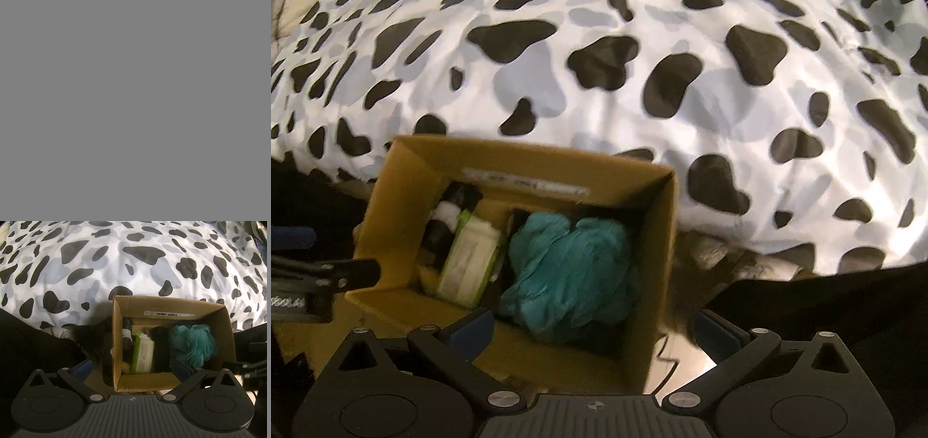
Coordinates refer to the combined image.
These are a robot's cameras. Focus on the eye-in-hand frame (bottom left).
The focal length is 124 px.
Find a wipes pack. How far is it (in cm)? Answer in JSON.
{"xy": [143, 353], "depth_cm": 29.3}
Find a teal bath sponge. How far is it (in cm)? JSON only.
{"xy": [193, 344], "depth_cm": 23.7}
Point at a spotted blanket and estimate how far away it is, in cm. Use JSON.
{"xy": [117, 262], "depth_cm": 24.7}
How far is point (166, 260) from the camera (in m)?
0.27
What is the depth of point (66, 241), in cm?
24.4
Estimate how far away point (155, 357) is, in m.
0.33
